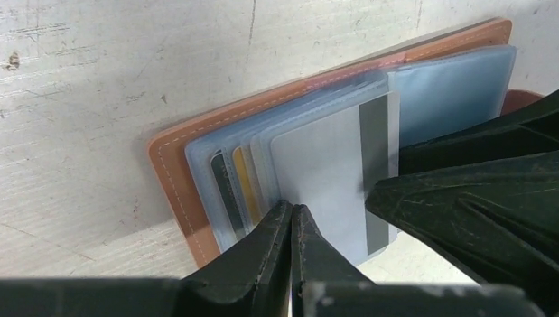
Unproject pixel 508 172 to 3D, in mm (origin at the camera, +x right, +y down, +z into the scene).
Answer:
(78, 5, 127)

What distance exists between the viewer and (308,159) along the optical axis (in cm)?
14.8

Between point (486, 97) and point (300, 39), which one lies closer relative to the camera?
point (300, 39)

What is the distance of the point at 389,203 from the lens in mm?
151

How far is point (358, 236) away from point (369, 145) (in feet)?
0.159

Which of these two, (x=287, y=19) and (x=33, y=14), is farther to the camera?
(x=287, y=19)

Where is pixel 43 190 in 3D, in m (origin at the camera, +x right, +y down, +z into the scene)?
(-0.072, 0.010, 0.124)

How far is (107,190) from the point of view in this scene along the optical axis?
13.2cm

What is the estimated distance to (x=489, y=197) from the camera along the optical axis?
13.3cm

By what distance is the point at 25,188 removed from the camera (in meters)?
0.121

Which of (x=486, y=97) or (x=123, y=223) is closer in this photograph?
(x=123, y=223)

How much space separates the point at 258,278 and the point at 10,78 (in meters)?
0.084

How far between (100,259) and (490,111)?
6.97 inches

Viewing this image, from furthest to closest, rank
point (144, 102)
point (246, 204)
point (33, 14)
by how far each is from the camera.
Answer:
point (246, 204) > point (144, 102) > point (33, 14)

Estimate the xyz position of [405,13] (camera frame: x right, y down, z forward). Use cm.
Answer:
(4.8, -5.4, 14.4)

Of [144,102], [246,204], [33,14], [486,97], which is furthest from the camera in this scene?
[486,97]

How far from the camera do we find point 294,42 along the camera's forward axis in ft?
0.434

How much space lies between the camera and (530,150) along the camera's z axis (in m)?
0.151

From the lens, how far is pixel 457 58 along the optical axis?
156mm

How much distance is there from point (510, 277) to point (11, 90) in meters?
0.175

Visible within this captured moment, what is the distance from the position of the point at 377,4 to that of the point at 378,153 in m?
0.058

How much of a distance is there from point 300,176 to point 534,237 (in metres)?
0.087

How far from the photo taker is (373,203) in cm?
15.4
